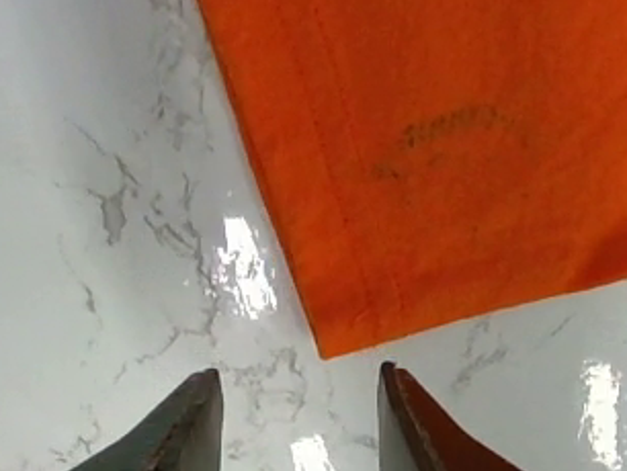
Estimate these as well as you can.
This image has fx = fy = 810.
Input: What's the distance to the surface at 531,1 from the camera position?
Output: Around 157mm.
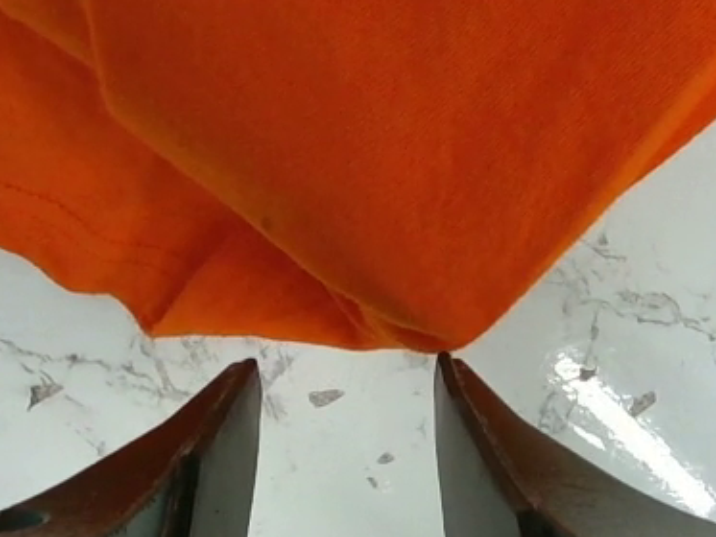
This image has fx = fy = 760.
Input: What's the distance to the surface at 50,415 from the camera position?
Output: Around 232mm.
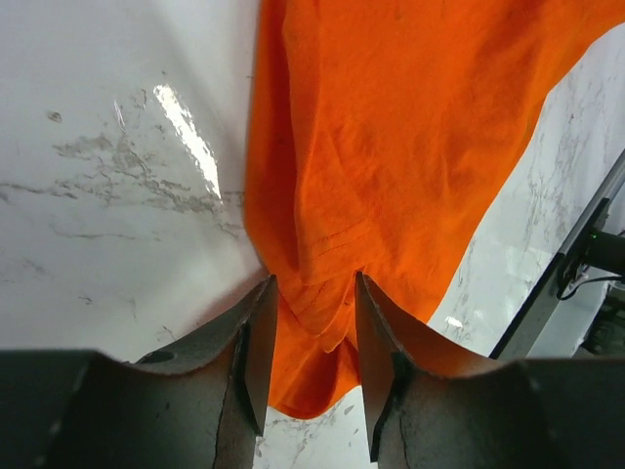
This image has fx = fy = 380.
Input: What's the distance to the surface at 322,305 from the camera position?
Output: Around 177mm.
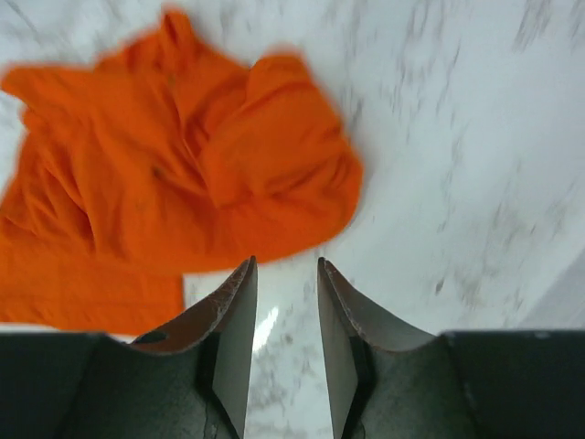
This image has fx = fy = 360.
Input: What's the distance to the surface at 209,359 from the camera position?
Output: Around 72mm.
